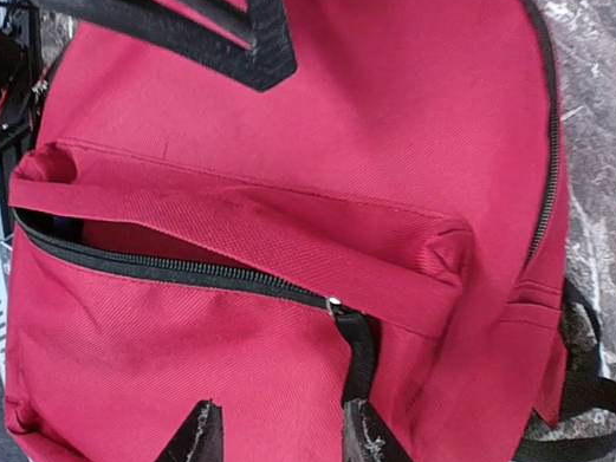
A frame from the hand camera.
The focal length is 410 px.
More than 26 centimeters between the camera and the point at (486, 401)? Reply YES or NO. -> NO.
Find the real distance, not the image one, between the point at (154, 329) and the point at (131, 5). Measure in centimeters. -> 11.9
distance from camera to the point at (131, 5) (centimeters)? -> 8.9
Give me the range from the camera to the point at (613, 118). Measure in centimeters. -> 24.6
